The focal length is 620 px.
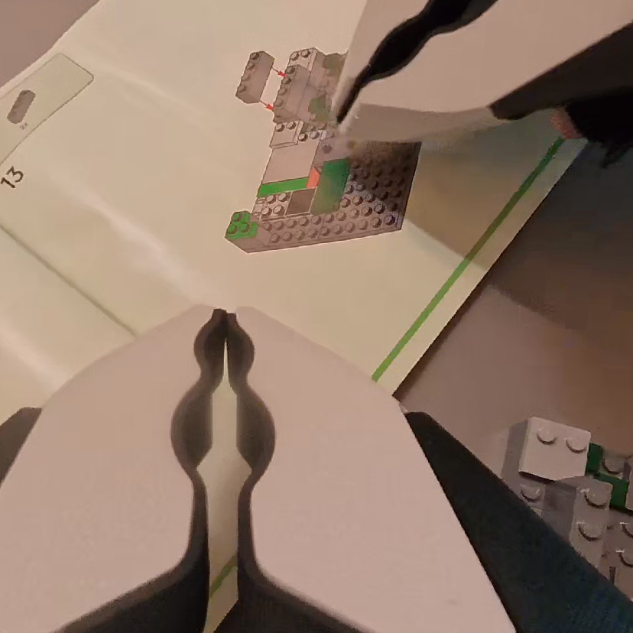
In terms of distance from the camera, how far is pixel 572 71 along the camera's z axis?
15.1cm

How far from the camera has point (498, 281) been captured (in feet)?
0.70

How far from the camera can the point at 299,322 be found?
200 millimetres

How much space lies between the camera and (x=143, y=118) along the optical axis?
0.22 metres

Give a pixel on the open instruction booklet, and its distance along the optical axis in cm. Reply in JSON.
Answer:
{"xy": [133, 131], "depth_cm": 22.0}

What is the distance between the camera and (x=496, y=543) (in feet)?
0.25

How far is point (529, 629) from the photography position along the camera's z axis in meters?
0.07

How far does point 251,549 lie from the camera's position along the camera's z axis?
0.234ft

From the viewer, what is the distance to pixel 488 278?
214 mm

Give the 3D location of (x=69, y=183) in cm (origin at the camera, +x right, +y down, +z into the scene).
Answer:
(-8.8, -4.6, 21.1)
